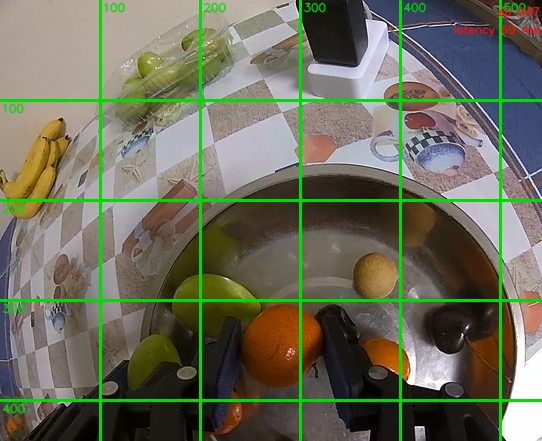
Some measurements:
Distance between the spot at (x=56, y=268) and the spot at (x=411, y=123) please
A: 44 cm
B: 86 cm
A
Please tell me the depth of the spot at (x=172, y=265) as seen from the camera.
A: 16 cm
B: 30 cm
A
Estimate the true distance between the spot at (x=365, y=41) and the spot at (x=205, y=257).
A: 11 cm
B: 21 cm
B
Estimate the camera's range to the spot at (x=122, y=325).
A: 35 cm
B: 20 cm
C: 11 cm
B
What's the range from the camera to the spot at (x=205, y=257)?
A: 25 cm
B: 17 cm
B
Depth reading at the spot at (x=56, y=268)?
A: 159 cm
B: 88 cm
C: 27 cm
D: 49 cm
C
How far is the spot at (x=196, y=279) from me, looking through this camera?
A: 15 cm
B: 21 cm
A
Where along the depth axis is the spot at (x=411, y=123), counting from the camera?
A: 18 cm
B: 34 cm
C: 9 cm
A
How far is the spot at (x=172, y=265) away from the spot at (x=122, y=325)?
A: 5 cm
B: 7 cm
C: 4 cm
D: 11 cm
D
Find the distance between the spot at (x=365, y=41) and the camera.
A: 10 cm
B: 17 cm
B
